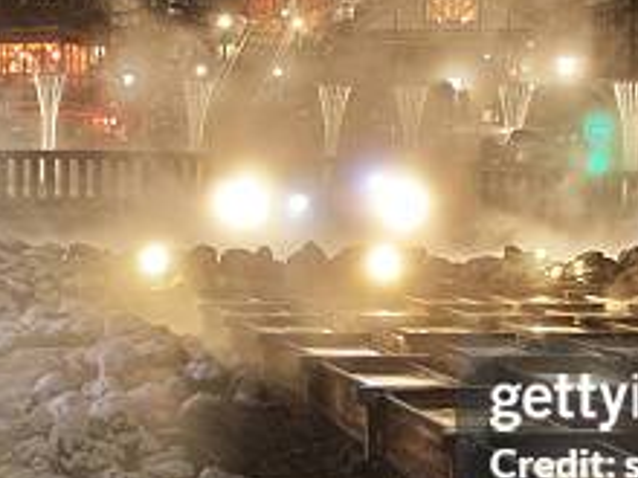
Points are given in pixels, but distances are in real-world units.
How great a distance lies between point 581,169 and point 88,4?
1254 inches

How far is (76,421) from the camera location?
14.7 meters

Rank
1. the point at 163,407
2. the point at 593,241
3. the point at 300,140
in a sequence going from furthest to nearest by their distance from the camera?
the point at 300,140 > the point at 593,241 > the point at 163,407

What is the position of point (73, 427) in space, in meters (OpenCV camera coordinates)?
(-2.55, 1.96, 14.50)

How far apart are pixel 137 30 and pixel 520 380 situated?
5605cm

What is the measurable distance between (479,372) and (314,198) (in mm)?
26254

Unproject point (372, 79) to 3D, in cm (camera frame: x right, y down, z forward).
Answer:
(243, -725, 6350)

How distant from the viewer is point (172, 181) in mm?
38115

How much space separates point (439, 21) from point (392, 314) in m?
46.4

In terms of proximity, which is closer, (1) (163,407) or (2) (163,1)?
(1) (163,407)

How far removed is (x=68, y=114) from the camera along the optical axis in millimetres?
60195

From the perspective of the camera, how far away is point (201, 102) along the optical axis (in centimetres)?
4940

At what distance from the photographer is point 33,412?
15.9m

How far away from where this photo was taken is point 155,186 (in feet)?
125

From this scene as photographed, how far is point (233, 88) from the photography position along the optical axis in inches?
2507

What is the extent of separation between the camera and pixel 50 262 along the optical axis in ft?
89.7

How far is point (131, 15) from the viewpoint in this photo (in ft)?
219

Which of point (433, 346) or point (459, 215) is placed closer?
point (433, 346)

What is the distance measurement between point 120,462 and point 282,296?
31.2 ft

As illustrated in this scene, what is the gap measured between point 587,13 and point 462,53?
683 cm

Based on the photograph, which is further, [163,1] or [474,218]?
[163,1]

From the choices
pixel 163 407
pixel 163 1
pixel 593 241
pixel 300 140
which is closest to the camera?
pixel 163 407

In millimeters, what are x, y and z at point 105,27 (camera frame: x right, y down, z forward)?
(-9659, -9592, 63091)
